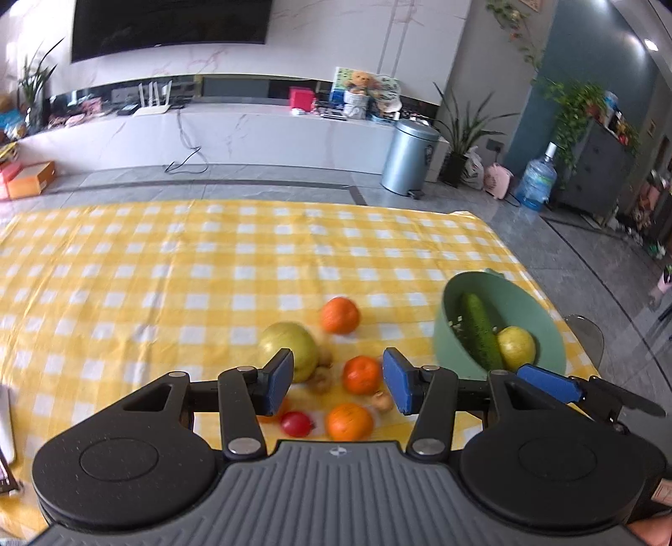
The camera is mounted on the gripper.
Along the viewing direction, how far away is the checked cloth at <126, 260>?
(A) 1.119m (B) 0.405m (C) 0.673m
B
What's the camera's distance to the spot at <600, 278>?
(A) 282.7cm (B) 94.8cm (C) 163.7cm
C
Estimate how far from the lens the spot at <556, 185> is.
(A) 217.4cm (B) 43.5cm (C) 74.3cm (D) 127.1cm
A
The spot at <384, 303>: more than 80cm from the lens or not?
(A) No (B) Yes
A
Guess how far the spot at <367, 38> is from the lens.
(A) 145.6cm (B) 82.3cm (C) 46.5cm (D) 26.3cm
A
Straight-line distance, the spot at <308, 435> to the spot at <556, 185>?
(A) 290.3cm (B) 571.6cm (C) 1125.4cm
A
